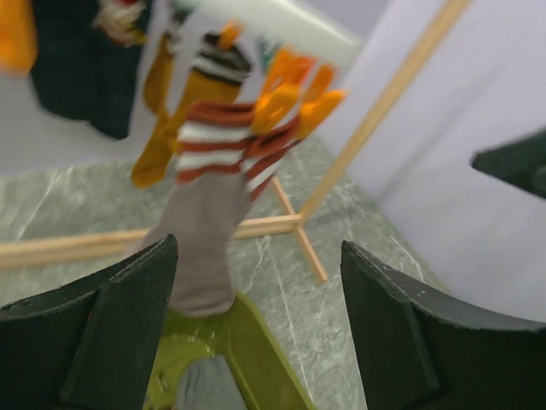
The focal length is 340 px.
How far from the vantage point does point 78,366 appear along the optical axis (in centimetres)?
7.5

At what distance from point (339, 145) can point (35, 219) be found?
2.514 ft

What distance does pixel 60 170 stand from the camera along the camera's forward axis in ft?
1.97

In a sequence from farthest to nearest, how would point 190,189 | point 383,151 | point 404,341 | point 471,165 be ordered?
point 383,151
point 471,165
point 190,189
point 404,341

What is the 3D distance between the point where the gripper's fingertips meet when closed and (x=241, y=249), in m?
0.50

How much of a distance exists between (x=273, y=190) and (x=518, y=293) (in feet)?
1.94

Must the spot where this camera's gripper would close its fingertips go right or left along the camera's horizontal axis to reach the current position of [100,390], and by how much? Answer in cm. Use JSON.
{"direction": "left", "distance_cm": 3.8}

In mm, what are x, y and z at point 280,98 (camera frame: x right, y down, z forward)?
(5, -62, 192)

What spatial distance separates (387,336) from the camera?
9.0 centimetres

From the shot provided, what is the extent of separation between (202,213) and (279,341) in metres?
0.38

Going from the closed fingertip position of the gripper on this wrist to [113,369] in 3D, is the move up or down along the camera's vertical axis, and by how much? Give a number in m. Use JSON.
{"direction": "down", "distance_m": 0.027}

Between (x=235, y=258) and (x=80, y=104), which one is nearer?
(x=80, y=104)

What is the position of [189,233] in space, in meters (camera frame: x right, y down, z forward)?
(-0.066, 0.021, 0.268)

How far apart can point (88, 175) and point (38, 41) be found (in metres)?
0.28

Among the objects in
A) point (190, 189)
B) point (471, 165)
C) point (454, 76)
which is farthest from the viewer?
point (454, 76)

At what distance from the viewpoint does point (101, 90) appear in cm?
45.1

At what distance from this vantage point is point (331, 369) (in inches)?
22.18

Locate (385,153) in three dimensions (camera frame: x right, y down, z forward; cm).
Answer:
(30.1, -14.3, 88.6)

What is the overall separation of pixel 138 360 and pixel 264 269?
21.09 inches

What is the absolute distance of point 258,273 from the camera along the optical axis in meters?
0.63

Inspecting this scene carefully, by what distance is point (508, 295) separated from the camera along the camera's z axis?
2.451 feet

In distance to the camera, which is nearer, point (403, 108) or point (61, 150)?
point (61, 150)

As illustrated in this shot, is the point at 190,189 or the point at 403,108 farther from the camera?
the point at 403,108

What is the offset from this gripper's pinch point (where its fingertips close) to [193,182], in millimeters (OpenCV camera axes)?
(-46, -34, 72)

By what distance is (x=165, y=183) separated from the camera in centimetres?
67.6

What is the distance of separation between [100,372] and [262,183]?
191 millimetres

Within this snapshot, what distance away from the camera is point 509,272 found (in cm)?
73.2
